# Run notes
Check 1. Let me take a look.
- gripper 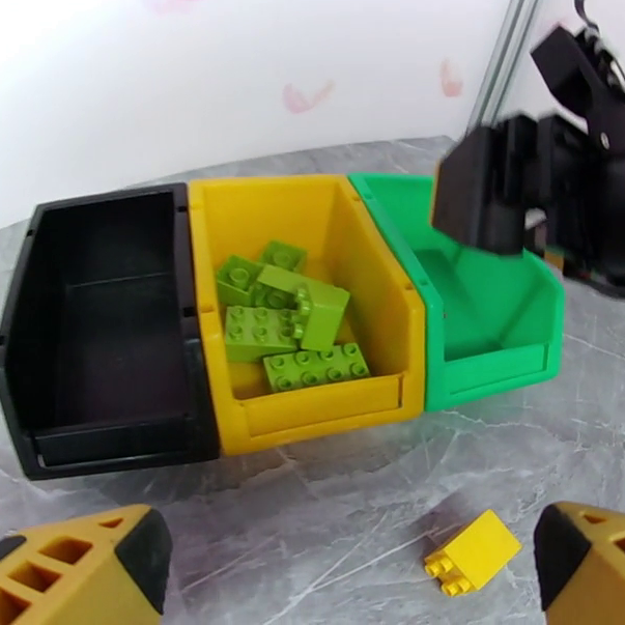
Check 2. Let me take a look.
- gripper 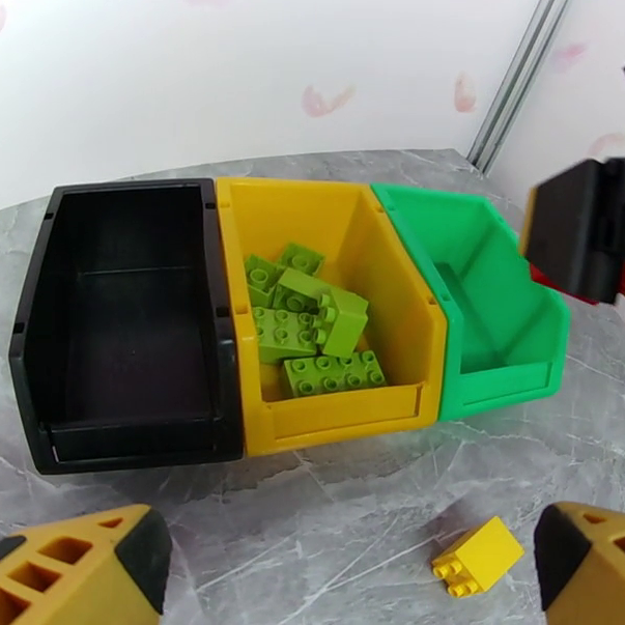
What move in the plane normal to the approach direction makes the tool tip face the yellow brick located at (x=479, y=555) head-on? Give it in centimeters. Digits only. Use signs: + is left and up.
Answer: -7, -13
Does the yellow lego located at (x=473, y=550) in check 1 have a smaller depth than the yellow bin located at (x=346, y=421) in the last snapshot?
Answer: yep
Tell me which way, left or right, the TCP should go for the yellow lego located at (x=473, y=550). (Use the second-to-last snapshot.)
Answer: right
